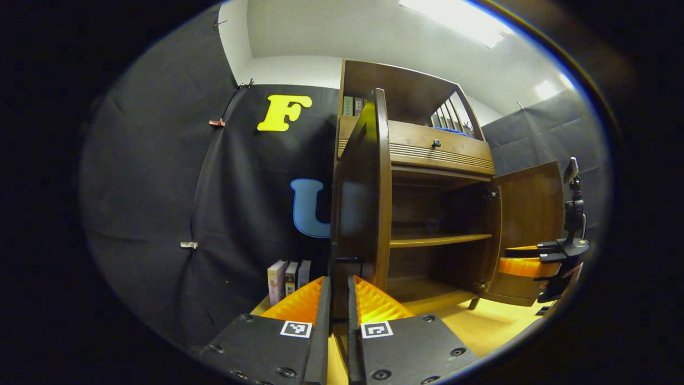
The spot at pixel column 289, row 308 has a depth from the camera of 7.8 centimetres.
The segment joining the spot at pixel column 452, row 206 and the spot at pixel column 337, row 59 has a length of 163.0 centimetres.
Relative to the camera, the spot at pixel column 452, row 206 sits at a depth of 70.8 centimetres.
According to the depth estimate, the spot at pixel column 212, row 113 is 64.5 centimetres from the camera.
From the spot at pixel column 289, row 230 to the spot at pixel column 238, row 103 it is 91.2 centimetres.
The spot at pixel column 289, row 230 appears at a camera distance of 78.8 centimetres.
